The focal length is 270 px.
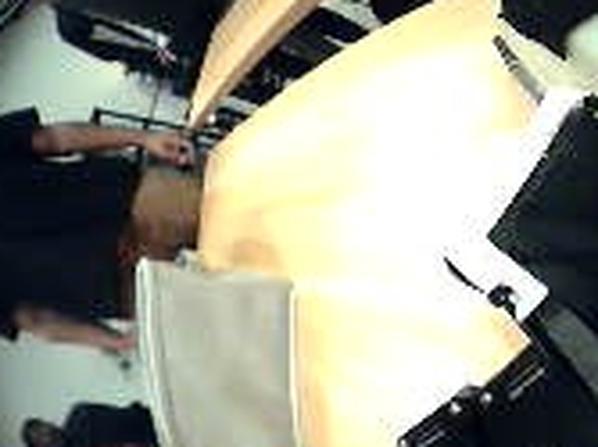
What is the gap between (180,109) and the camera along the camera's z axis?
2.653m

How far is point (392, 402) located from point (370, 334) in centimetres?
6.2

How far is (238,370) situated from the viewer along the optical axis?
269 mm

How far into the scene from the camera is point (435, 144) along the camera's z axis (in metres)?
0.183

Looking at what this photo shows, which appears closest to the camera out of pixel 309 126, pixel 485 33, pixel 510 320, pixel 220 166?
pixel 510 320

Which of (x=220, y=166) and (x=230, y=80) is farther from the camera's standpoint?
(x=220, y=166)

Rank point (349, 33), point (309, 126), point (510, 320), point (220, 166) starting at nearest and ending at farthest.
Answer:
point (510, 320) < point (309, 126) < point (220, 166) < point (349, 33)

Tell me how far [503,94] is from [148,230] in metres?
0.722

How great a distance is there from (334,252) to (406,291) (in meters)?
0.090

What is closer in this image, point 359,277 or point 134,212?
point 359,277

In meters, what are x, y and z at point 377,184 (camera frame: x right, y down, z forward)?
(0.067, -0.035, 0.228)

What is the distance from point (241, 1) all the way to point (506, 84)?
65.7 centimetres

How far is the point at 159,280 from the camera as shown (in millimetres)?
244

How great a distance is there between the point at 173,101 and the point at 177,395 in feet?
9.880

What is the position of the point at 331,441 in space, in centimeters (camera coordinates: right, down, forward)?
(2.2, 24.1, 24.5)

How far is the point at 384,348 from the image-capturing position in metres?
0.202

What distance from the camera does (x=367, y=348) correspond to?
0.715 feet

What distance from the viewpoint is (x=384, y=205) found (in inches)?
8.59

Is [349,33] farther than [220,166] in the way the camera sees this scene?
Yes

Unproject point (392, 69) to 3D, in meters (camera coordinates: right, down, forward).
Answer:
(0.081, -0.149, 0.227)

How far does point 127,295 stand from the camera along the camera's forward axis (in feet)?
2.057

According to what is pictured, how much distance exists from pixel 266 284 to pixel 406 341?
16.7 cm

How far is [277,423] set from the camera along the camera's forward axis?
28.4 cm
